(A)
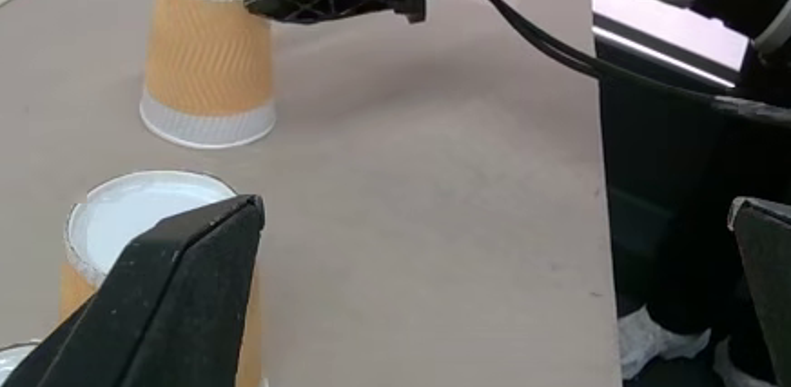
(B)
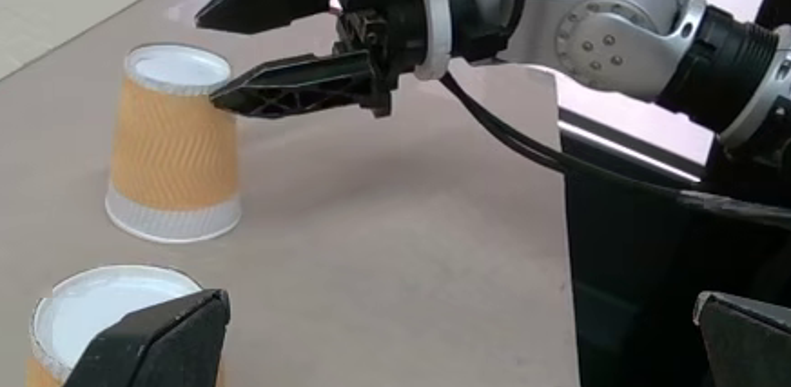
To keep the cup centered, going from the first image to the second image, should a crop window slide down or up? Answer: down
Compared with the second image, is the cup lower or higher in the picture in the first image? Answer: higher
